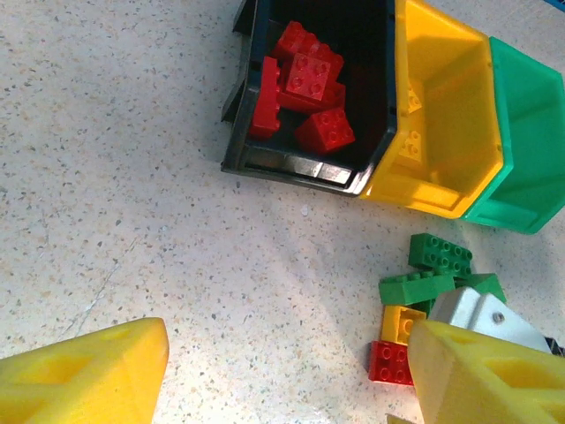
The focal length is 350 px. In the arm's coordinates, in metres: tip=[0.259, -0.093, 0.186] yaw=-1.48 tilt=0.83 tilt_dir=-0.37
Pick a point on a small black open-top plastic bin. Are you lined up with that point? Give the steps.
Small black open-top plastic bin: pixel (356, 26)
Where the gripper would land if it went straight down: (181, 313)
Gap right in the picture ~ 0.134 m
Gap up in the picture ~ 0.262 m
Picture right, in the arm's axes = (cos(yaw), sin(yaw)) = (cos(-1.48), sin(-1.48)) = (0.091, -0.996)
Picture up, in the arm's axes = (-sin(yaw), cos(yaw)) = (0.996, 0.091)
Move = gap right * picture right + gap up * picture up = 0.134 * (0.091, -0.996) + 0.262 * (0.996, 0.091) = (0.273, -0.110) m
Goal = tip + move = (0.259, -0.093) + (0.273, -0.110) = (0.532, -0.203) m
Length of the move = sqrt(0.273**2 + (-0.110)**2) = 0.294 m
Lined up (within 0.02 m)? 0.294 >= 0.02, so no
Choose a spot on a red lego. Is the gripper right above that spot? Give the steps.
Red lego: pixel (389, 367)
Where the gripper would land if it went straight down: (181, 313)
Gap right in the picture ~ 0.170 m
Gap up in the picture ~ -0.045 m
Picture right, in the arm's axes = (cos(yaw), sin(yaw)) = (cos(-1.48), sin(-1.48)) = (0.091, -0.996)
Picture up, in the arm's axes = (-sin(yaw), cos(yaw)) = (0.996, 0.091)
Move = gap right * picture right + gap up * picture up = 0.170 * (0.091, -0.996) + (-0.045) * (0.996, 0.091) = (-0.029, -0.173) m
Goal = tip + move = (0.259, -0.093) + (-0.029, -0.173) = (0.230, -0.266) m
Length of the move = sqrt((-0.029)**2 + (-0.173)**2) = 0.175 m
Lined up (within 0.02 m)? 0.175 >= 0.02, so no
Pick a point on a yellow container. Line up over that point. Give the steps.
Yellow container: pixel (442, 158)
Where the gripper would land if it went straight down: (181, 313)
Gap right in the picture ~ 0.250 m
Gap up in the picture ~ 0.155 m
Picture right, in the arm's axes = (cos(yaw), sin(yaw)) = (cos(-1.48), sin(-1.48)) = (0.091, -0.996)
Picture up, in the arm's axes = (-sin(yaw), cos(yaw)) = (0.996, 0.091)
Move = gap right * picture right + gap up * picture up = 0.250 * (0.091, -0.996) + 0.155 * (0.996, 0.091) = (0.177, -0.235) m
Goal = tip + move = (0.259, -0.093) + (0.177, -0.235) = (0.436, -0.328) m
Length of the move = sqrt(0.177**2 + (-0.235)**2) = 0.294 m
Lined up to begin with (within 0.02 m)? 0.294 >= 0.02, so no
